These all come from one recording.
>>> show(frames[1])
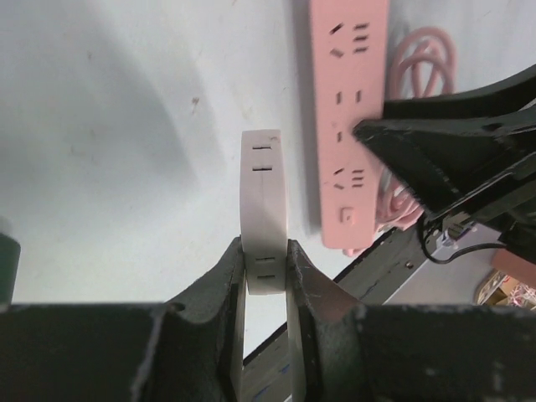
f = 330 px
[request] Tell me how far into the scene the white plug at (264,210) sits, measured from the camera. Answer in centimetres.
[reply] 10.9 cm
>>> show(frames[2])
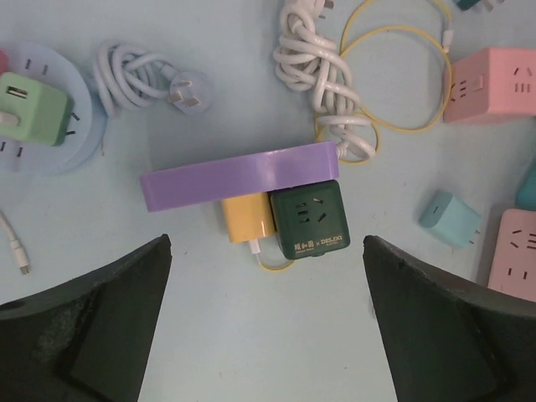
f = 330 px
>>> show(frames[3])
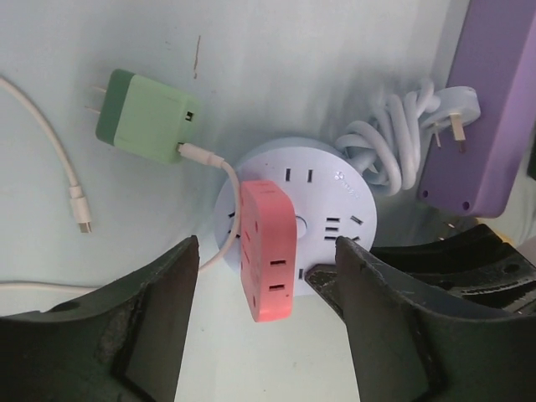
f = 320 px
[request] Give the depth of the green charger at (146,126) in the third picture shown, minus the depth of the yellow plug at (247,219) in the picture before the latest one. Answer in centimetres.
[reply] -11.1 cm
